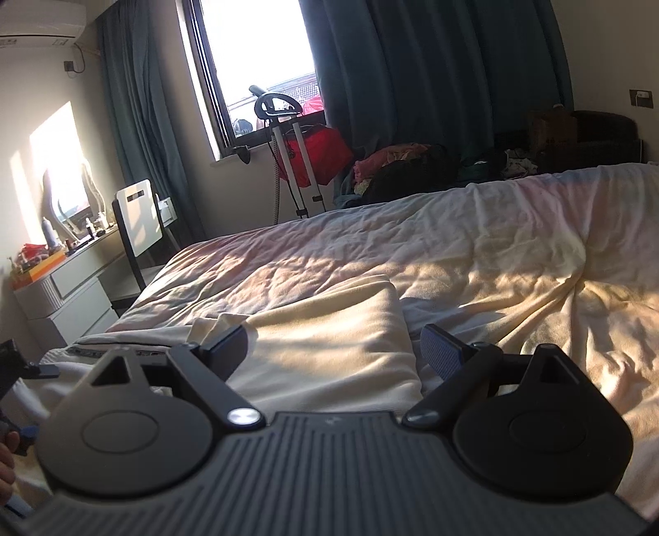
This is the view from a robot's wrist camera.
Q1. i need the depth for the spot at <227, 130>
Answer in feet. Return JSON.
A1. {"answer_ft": 6.2}

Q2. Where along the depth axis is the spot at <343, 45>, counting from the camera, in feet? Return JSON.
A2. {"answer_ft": 4.6}

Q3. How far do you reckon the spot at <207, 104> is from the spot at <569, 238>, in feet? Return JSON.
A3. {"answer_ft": 7.0}

